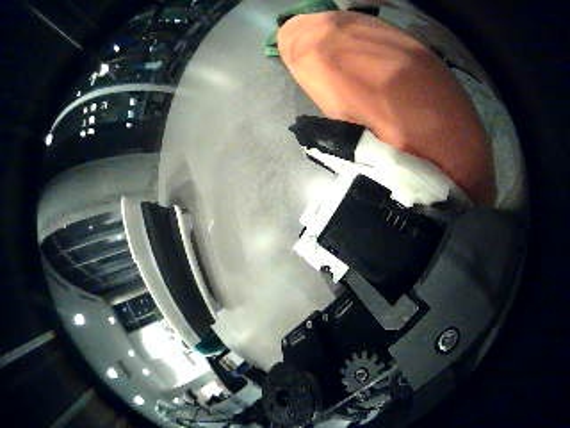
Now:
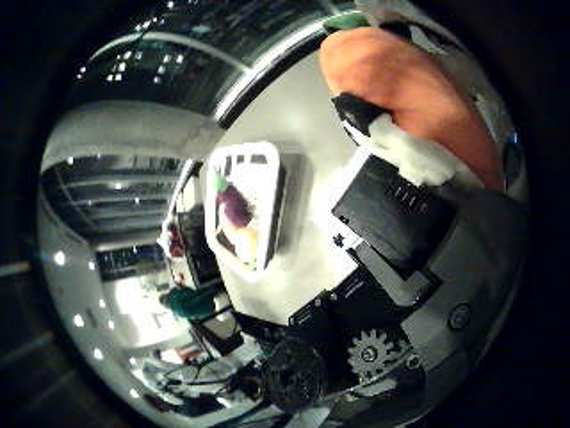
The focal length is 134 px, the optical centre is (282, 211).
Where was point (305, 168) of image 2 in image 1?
[197, 201]
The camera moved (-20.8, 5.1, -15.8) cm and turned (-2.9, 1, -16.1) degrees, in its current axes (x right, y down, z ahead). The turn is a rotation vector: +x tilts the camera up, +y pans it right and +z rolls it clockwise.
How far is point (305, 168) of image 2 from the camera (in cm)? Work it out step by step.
Same point in image 1: (197, 201)
Lens distortion: too large to triangulate
Estimated depth ≈ 36.7 cm
